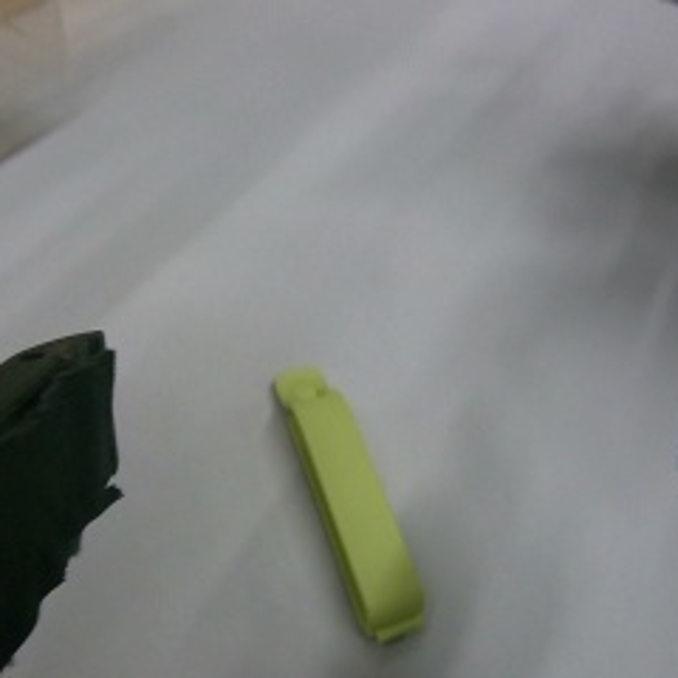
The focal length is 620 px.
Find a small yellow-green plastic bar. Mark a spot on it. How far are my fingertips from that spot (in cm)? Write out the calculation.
Where the fingertips would meet: pixel (394, 380), depth ≈ 11.4 cm
Small yellow-green plastic bar: pixel (351, 501), depth ≈ 13.3 cm
Ahead = object depth − fingertip depth = 13.3 − 11.4 = 1.9 cm
Right of the fingertips ≈ -0.7 cm
Down from the fingertips ≈ 2.7 cm
Distance = √(ahead² + right² + down²) = √(1.9² + (-0.7)² + 2.7²) = 3.4 cm
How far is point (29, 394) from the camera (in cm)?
7.5
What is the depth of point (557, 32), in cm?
30.0
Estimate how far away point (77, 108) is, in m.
0.211
